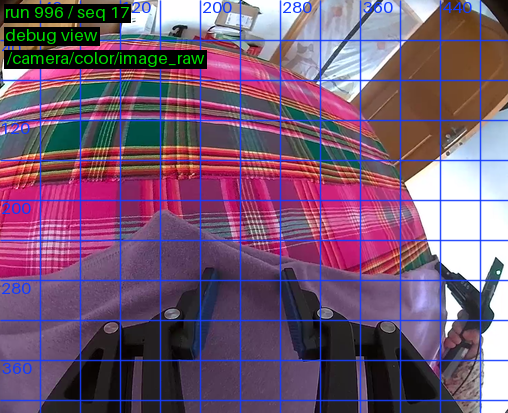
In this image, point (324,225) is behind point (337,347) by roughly 5 inches.
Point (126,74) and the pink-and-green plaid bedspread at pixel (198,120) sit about 5 inches from each other.
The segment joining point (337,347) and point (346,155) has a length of 12 inches.
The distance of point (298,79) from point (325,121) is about 6 inches.
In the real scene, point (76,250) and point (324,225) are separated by 8 inches, point to point.
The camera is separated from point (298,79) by 16 inches.
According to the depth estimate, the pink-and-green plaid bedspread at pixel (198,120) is 8 inches from the camera.
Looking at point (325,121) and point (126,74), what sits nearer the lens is point (126,74).
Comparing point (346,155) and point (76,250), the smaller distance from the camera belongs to point (76,250).
